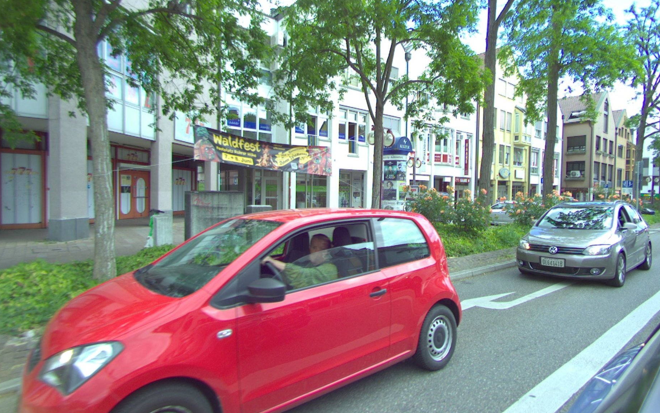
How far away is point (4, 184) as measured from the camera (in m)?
11.2

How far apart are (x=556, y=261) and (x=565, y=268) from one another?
0.57 ft

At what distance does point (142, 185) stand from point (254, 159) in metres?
13.0

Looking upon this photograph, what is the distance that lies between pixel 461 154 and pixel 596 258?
86.6ft

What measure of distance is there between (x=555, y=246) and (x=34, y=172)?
1508 cm

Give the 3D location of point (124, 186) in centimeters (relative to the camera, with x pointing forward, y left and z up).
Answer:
(1602, 940, 87)

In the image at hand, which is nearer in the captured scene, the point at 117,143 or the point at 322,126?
the point at 117,143

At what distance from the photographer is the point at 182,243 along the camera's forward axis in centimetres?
326

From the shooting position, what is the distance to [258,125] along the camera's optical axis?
19.8m

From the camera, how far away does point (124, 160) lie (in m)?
16.0

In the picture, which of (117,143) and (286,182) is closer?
(117,143)

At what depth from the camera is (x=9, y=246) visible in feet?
28.3

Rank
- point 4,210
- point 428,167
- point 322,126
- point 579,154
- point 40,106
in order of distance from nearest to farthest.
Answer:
1. point 40,106
2. point 4,210
3. point 322,126
4. point 428,167
5. point 579,154

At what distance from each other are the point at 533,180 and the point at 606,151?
56.0ft

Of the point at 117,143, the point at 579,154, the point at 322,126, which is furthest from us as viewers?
the point at 579,154

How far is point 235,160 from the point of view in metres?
6.38

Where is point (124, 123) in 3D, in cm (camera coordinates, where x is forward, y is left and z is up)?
(1200, 705, 272)

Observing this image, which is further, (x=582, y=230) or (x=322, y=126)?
(x=322, y=126)

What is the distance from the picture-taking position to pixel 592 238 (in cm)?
675

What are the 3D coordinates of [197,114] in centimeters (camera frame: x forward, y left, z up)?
(867, 327, 219)

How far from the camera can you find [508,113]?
119 feet

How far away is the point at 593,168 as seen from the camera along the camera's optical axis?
47215 millimetres

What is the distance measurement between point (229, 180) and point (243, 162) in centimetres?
2429
